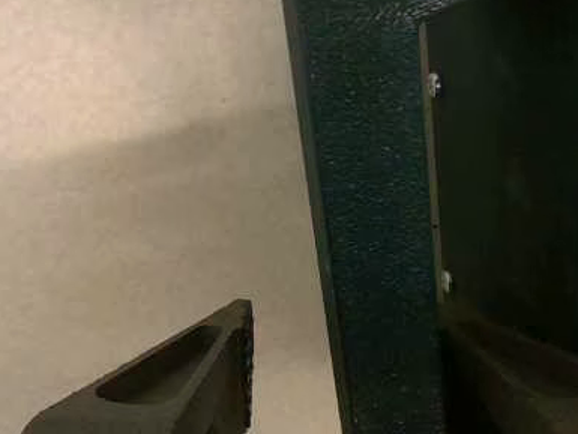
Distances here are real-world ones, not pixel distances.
(1) How far is the spot at column 41, row 266 to the spot at column 56, row 29?
Solution: 65 millimetres
(2) Give me the direct distance from the spot at column 20, row 250 to the spot at column 14, row 47.
Solution: 55 millimetres
(3) depth of the spot at column 56, row 29
Solution: 161 millimetres
